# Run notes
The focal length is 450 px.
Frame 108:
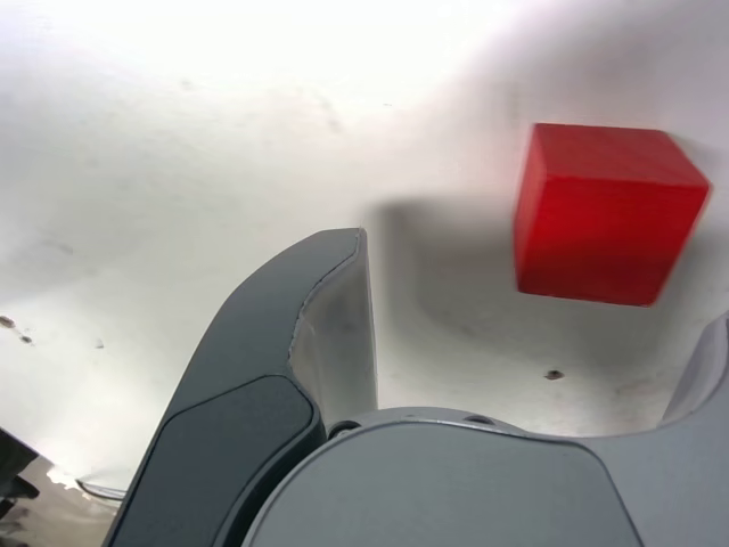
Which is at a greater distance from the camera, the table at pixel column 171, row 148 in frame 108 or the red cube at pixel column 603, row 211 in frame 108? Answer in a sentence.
It's the table.

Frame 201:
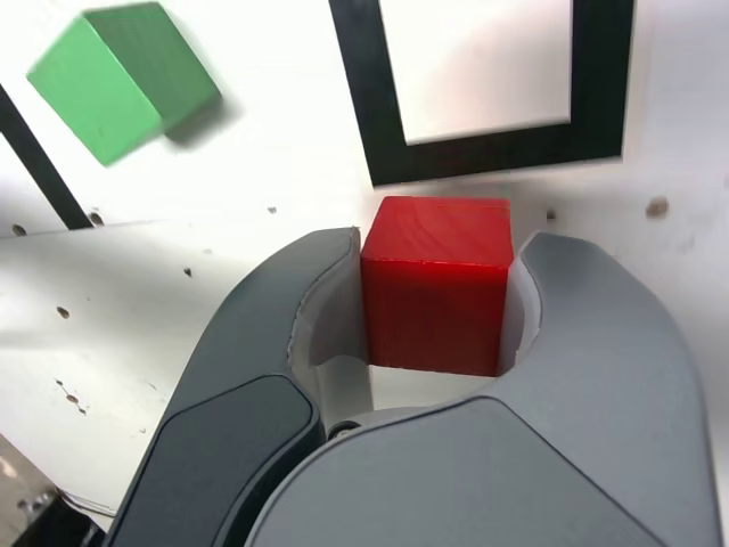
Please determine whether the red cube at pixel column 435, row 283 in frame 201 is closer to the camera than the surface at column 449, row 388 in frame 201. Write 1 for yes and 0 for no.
1

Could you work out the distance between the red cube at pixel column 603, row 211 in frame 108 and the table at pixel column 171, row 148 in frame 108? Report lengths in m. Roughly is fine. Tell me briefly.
About 0.16 metres apart.

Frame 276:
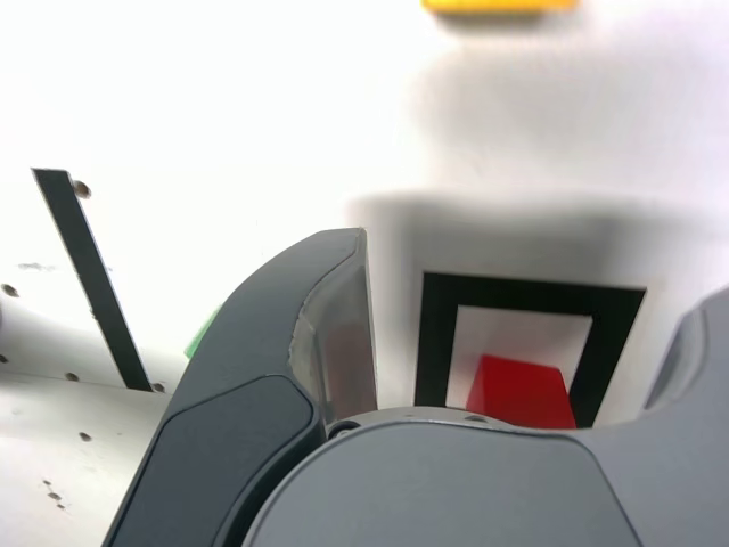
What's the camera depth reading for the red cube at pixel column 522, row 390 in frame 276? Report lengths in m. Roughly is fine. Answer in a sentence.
Its depth is about 0.21 metres.

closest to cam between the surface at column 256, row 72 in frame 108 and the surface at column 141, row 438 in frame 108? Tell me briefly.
Looks like the surface at column 256, row 72 in frame 108.

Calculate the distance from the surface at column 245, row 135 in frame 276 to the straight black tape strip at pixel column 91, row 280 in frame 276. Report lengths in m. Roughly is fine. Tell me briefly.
Close to 0.13 metres.

